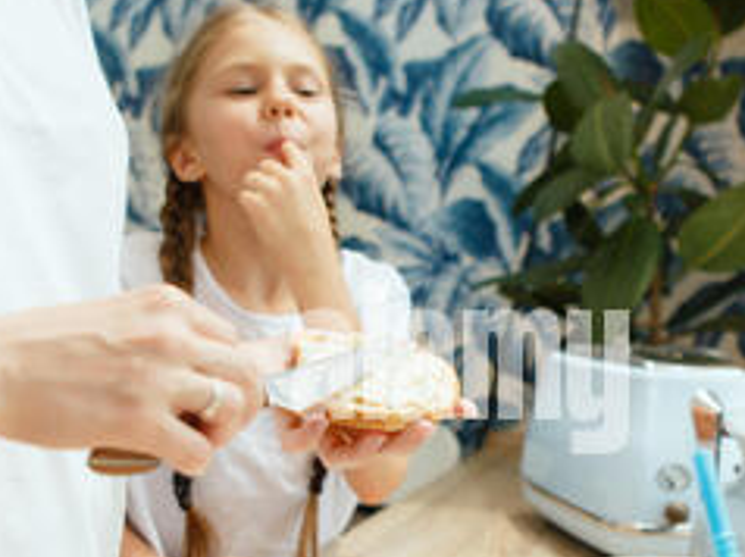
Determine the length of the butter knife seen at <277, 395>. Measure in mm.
196

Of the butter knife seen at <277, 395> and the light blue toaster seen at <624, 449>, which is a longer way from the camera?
light blue toaster

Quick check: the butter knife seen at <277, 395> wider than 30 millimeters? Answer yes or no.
no

